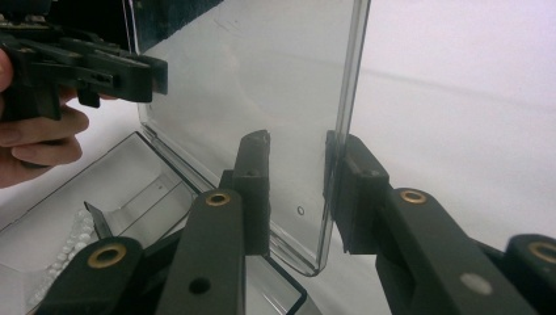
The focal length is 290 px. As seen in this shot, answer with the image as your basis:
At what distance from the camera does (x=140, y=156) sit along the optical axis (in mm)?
222

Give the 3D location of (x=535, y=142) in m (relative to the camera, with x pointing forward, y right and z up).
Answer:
(0.155, 0.141, 0.008)

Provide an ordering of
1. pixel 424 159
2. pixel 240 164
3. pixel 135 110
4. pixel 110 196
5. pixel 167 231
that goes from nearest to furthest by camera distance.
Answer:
pixel 240 164 < pixel 424 159 < pixel 167 231 < pixel 110 196 < pixel 135 110

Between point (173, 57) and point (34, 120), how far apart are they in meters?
0.120

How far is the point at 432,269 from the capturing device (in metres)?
0.051

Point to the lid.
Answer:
(262,79)

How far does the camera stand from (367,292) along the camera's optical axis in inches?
5.16

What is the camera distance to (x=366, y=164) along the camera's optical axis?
0.083 m

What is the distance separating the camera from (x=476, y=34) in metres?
0.233

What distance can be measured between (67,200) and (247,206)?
184 millimetres

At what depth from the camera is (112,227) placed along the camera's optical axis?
0.214 meters

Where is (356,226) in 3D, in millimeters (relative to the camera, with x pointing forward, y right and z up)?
(82, 23, -20)

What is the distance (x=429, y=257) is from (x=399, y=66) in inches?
8.67

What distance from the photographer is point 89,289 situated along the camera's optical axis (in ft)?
0.161

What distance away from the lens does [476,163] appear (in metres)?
0.157

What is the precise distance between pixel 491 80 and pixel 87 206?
11.76 inches

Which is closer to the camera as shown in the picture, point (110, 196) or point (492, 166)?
point (492, 166)

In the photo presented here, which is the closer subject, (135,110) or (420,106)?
(420,106)
